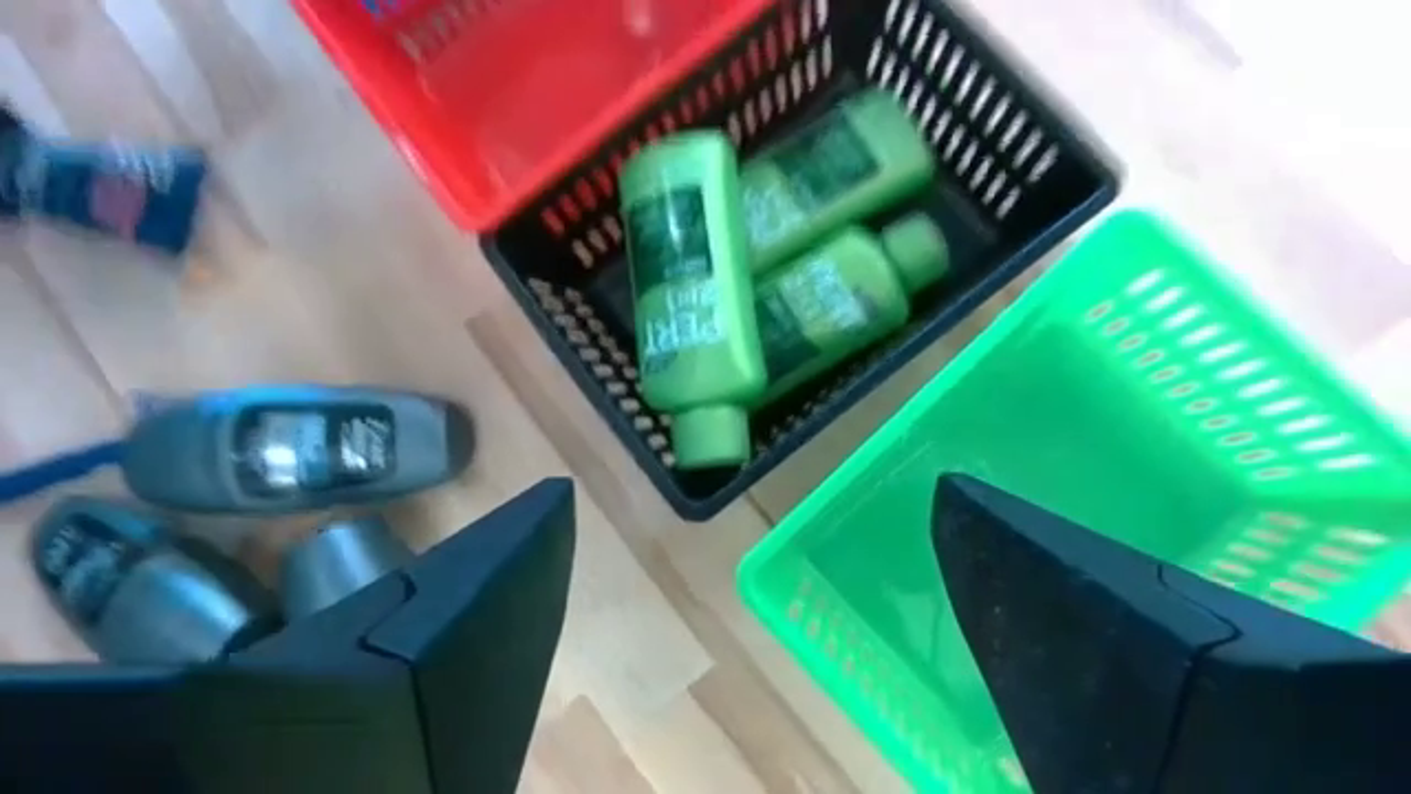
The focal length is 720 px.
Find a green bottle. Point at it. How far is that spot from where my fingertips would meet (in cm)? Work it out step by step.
Where the fingertips would meet: at (770, 517), depth ~ 10.9 cm
Green bottle: at (688, 243), depth ~ 20.8 cm
Ahead = object depth - fingertip depth = 20.8 - 10.9 = 9.9 cm
Right of the fingertips ~ -1.4 cm
Down from the fingertips ~ -6.2 cm
Straight-line distance = sqrt(ahead**2 + right**2 + down**2) = sqrt(9.9**2 + (-1.4)**2 + (-6.2)**2) = 11.8 cm
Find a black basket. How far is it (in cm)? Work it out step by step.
Pixel: (1026, 184)
Opposite edges: (582, 388), (1000, 57)
Apparent size = sqrt((1000 - 582)**2 + (388 - 57)**2) = 533 px
True size ~ 15.4 cm
Depth = focal length * true size / apparent size = 720 * 15.4 / 533 = 20.8 cm
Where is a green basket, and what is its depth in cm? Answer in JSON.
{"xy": [1134, 404], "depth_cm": 23.7}
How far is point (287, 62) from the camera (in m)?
0.296
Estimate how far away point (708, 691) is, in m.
0.246
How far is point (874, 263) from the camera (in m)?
0.228
